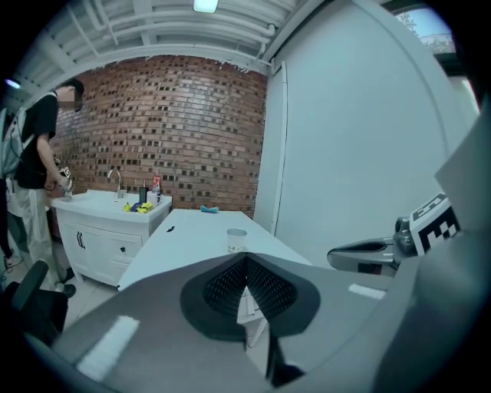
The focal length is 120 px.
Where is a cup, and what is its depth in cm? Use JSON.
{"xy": [235, 239], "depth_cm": 36.5}
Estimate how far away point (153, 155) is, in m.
0.852
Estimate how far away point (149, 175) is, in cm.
86.5
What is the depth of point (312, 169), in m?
0.607
